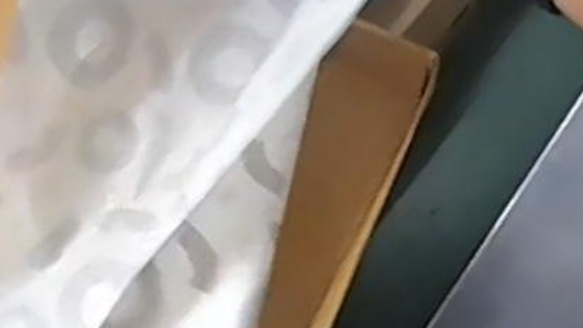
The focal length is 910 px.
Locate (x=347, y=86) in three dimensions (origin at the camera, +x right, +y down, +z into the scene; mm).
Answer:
(32, -45, 524)

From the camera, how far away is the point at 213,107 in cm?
50.7

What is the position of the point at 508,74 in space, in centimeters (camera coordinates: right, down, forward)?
(15.3, -6.3, 63.9)

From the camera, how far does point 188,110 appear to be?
50.3 centimetres

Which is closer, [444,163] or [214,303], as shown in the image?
[214,303]

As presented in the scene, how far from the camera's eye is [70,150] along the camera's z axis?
1.573 feet

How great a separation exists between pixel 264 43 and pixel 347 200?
10.7 cm

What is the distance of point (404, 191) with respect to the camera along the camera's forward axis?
2.260 feet

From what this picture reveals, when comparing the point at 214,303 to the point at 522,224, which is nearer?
the point at 214,303

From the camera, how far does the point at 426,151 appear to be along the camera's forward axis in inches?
26.82

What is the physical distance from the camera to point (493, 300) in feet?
2.165

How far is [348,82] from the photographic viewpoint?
523 mm

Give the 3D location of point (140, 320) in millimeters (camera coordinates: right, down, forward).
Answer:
(-69, 72, 418)

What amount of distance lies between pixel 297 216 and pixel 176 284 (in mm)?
133

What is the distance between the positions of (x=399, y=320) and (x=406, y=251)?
0.172 feet

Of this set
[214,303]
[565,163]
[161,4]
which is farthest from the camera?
[565,163]

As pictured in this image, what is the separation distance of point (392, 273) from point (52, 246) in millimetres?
292

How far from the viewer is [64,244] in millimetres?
498

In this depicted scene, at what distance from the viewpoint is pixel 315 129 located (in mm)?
536

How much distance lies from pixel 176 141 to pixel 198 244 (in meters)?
0.081

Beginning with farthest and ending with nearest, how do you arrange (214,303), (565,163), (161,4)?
(565,163), (161,4), (214,303)

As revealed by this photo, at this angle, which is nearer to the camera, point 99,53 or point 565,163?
point 99,53

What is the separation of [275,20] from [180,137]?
0.086 meters
